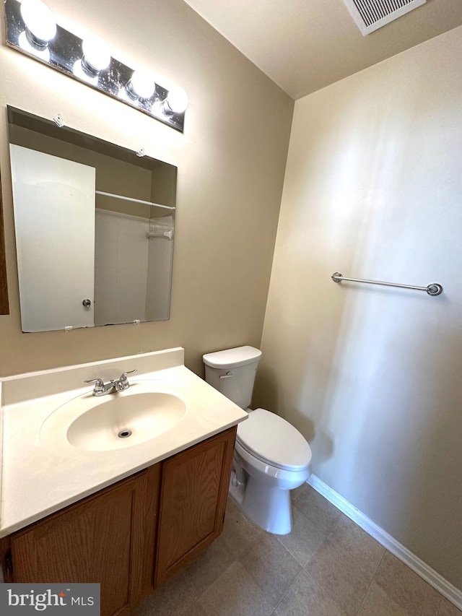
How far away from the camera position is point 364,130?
1304 mm

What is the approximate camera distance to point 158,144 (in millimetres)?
1094

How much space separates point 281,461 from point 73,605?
879mm

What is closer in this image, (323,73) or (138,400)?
(138,400)

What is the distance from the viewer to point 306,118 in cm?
152

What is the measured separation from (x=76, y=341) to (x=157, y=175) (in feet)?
2.64

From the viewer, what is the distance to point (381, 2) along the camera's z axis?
0.96 meters

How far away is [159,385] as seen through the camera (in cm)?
117

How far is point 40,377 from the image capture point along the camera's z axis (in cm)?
96

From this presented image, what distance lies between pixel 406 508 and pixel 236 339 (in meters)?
1.25

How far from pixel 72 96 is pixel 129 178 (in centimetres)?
29

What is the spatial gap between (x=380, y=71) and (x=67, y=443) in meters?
2.07

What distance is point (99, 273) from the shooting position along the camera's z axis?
3.50 feet

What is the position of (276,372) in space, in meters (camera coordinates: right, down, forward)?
(0.33, 0.47, 1.82)

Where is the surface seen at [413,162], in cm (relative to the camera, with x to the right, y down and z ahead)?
(85, -68, 117)

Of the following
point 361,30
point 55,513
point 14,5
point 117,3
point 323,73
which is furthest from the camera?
point 323,73

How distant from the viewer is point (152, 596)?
1.06 metres

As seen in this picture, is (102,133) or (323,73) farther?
(323,73)

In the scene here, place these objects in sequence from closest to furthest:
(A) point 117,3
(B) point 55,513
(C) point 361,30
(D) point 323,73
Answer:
(B) point 55,513
(A) point 117,3
(C) point 361,30
(D) point 323,73

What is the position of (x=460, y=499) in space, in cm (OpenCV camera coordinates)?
(103, 86, 113)

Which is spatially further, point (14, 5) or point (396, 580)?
point (396, 580)

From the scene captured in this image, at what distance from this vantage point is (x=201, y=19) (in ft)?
3.60

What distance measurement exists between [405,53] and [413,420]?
1728 mm
